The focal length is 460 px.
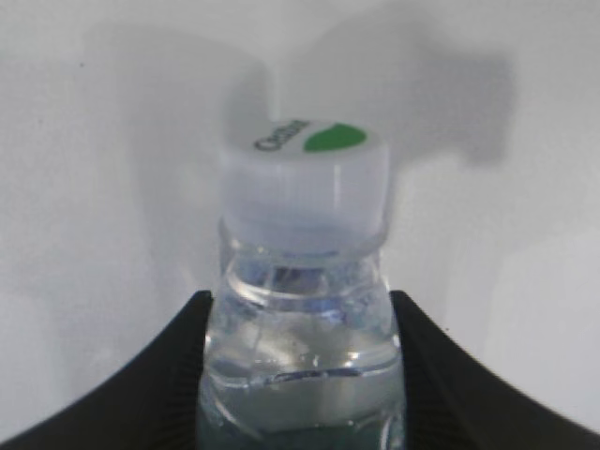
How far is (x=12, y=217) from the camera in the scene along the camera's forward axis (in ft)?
0.385

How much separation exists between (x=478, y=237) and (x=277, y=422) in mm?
77

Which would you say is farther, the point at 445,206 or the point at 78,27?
the point at 445,206

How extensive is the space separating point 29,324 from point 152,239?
0.045 metres

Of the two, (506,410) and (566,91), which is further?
(566,91)

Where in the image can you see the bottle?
(306, 280)

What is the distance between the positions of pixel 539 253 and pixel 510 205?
0.064 feet

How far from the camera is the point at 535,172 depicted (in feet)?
0.406

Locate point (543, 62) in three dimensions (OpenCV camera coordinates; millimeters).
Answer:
(58, -35, 112)

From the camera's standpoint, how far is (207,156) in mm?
115

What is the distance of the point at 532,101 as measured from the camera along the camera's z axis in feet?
0.379

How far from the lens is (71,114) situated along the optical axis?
10.8 centimetres

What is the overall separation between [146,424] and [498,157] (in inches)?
4.01

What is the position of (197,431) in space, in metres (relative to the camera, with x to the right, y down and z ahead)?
(-0.020, 0.043, 0.089)

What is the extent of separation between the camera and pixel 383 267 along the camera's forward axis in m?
0.132

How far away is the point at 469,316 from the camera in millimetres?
142

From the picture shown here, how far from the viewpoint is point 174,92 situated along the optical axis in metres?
0.108

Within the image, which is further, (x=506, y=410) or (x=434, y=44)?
(x=434, y=44)
